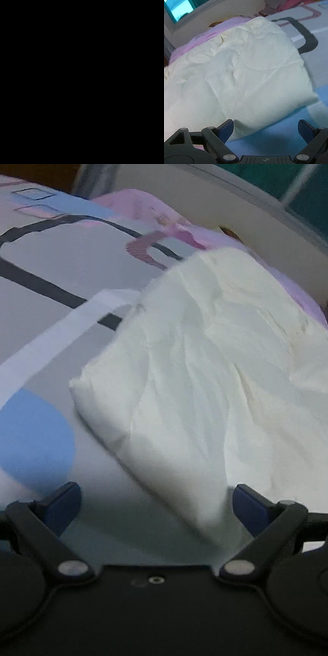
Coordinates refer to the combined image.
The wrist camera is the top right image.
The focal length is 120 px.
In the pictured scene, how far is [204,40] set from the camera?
68.1 centimetres

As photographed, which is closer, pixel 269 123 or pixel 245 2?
pixel 269 123

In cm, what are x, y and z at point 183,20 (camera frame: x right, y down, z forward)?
(-96.8, -91.1, 153.2)

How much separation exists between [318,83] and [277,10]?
1183mm

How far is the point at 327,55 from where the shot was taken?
210 mm

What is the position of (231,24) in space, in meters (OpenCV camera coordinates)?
(-0.103, -0.357, 0.712)

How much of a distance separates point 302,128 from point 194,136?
9.7cm

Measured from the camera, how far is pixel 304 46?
0.26 meters

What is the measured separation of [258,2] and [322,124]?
1.81 metres

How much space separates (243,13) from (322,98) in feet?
5.74

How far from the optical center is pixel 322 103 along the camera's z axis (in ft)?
0.50

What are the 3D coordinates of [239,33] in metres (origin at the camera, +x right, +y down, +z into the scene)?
(-0.019, -0.120, 0.290)

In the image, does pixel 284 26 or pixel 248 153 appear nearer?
pixel 248 153

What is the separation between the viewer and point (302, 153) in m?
0.06

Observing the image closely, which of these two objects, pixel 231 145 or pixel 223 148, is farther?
pixel 231 145

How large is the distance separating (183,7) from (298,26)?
1831mm

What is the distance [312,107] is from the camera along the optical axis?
154 millimetres

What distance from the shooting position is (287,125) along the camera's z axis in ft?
0.50

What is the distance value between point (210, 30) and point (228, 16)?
99.4 cm

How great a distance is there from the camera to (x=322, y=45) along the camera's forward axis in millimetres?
234

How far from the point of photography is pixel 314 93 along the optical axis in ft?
0.50

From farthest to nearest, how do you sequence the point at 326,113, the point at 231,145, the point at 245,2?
the point at 245,2
the point at 231,145
the point at 326,113

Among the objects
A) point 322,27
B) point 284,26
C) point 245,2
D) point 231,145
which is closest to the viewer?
point 231,145
